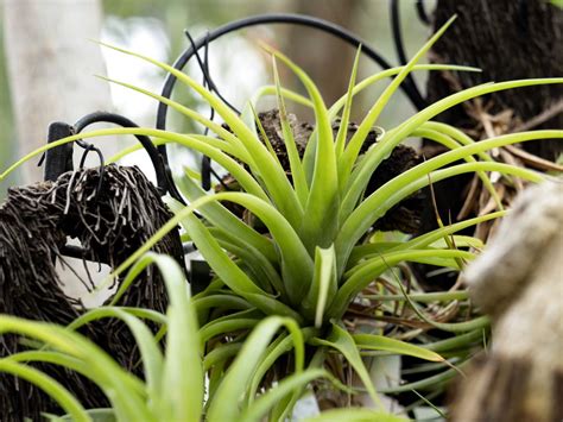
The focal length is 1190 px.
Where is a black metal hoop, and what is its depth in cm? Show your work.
Location: (277, 20)
Edges: (175, 65), (369, 46)
Apparent span = √((369 − 175)² + (65 − 46)²) = 195 px
Physical span ≈ 17.0 cm
Depth = focal length × physical span / apparent span = 1190 × 17.0 / 195 = 103.7 cm
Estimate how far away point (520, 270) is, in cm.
60.2
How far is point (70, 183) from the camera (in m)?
0.756
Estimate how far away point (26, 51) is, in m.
1.263
